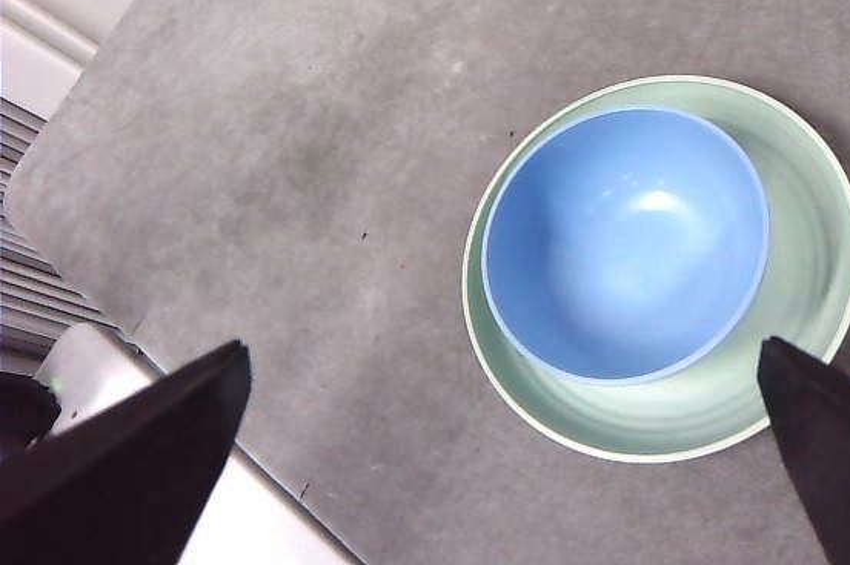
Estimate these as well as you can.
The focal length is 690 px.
[request] sideways move needed to align with the bowl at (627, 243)? (in cm) No need to be exact. Format: JSON Count right as positive.
[reply] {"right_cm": 7}
[request] Tell me the sideways offset of the plate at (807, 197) relative to the end effector. (in cm) No need to be exact. Format: JSON Positive means right.
[reply] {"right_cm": 15}
[request] Does the TCP fall short of the bowl after 10 cm along its heading? Format: JSON
[reply] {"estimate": true}
